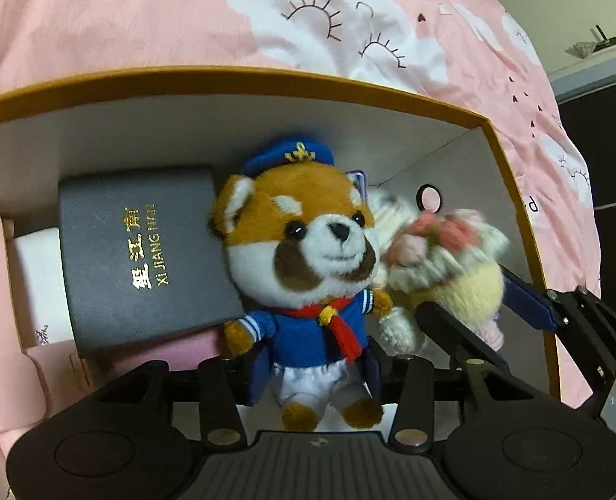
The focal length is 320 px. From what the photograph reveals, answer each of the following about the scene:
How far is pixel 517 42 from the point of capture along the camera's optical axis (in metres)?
0.61

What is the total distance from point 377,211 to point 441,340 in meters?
0.08

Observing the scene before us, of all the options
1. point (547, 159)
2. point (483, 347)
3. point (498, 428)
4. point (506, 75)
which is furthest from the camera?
point (506, 75)

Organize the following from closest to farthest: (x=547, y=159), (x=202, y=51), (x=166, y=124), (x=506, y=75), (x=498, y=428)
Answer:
(x=498, y=428) < (x=166, y=124) < (x=202, y=51) < (x=547, y=159) < (x=506, y=75)

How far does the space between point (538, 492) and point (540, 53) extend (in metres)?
2.34

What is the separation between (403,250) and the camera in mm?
151

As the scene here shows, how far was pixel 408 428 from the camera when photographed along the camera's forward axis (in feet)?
0.20

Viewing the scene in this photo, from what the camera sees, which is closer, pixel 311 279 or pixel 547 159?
pixel 311 279

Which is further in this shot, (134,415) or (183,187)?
(183,187)

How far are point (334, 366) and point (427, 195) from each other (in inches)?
5.94

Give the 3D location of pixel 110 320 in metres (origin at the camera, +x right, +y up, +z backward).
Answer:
(-0.075, -0.025, -0.102)

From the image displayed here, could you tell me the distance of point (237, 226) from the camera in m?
0.13

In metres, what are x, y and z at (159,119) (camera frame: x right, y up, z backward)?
(-0.051, 0.045, -0.095)

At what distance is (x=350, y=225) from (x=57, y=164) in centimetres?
12.2

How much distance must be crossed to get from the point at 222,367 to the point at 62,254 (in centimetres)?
7.8

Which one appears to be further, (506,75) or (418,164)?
(506,75)

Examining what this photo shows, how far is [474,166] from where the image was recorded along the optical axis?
0.18 metres

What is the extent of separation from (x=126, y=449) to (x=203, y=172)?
4.63 inches

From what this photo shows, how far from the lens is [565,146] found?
0.46 meters

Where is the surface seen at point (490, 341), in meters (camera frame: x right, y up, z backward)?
(0.101, -0.050, -0.150)

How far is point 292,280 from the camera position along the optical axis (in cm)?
12.5

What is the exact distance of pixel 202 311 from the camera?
0.12 meters

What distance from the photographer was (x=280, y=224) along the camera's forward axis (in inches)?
5.10
